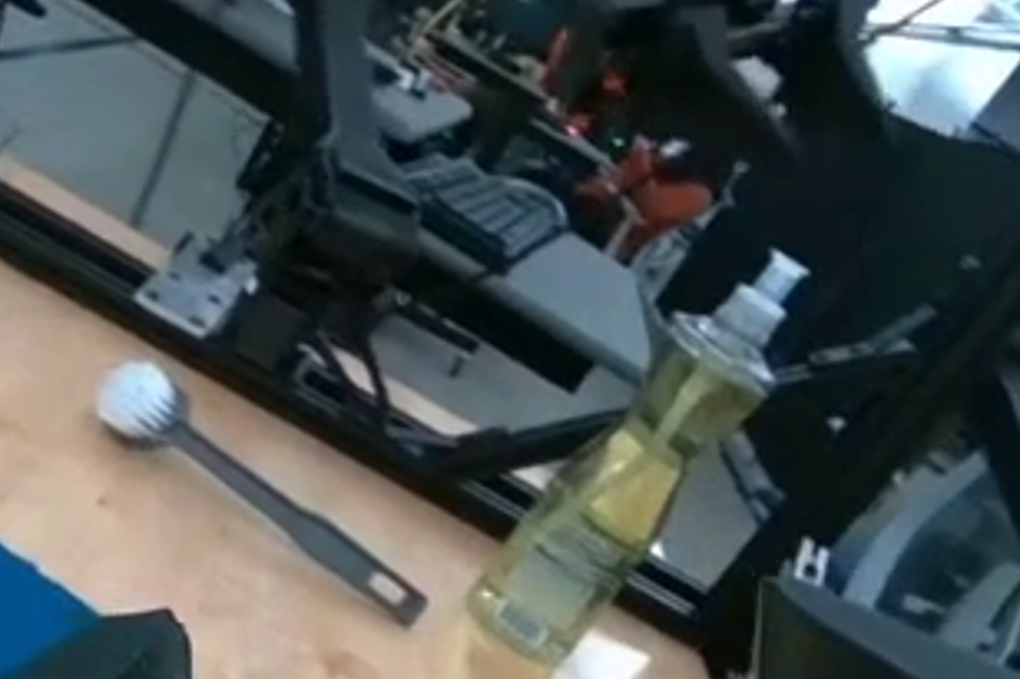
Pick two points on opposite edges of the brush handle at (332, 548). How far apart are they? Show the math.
Real span ~ 15.6 cm
Opposite edges: (175, 431), (419, 613)
Apparent span = sqrt((419 - 175)**2 + (613 - 431)**2) = 304 px
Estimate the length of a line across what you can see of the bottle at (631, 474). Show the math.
Real span ~ 24.4 cm
Opposite edges: (504, 643), (792, 263)
Apparent span = sqrt((792 - 504)**2 + (643 - 263)**2) = 477 px
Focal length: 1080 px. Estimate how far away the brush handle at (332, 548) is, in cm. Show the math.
Depth = focal length * real span / apparent span = 1080 * 15.6 / 304 = 55.4 cm
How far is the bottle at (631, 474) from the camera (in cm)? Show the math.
Depth = focal length * real span / apparent span = 1080 * 24.4 / 477 = 55.2 cm
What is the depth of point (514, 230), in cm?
114.7
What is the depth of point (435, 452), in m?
0.698
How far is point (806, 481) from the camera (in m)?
0.679
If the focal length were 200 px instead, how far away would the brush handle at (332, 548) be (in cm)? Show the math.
Depth = focal length * real span / apparent span = 200 * 15.6 / 304 = 10.3 cm
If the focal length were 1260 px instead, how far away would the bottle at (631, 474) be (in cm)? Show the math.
Depth = focal length * real span / apparent span = 1260 * 24.4 / 477 = 64.5 cm
